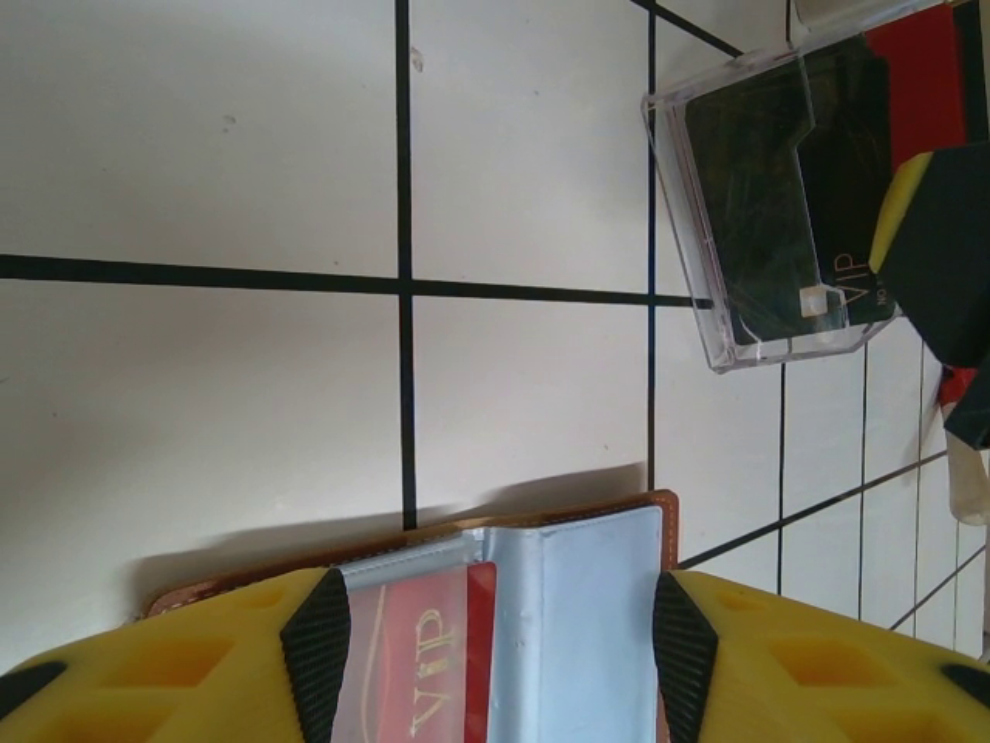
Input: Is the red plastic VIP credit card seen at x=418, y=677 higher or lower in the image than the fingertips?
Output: The red plastic VIP credit card seen at x=418, y=677 is lower in the image.
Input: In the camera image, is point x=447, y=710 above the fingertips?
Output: No.
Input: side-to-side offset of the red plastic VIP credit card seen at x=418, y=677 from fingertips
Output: 1.9 cm to the left to line up with the red plastic VIP credit card seen at x=418, y=677.
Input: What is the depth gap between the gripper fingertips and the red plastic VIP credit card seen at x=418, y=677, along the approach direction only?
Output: It's 2.8 cm.
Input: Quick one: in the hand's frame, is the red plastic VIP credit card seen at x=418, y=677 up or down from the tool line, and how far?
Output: You need 5.6 cm down.
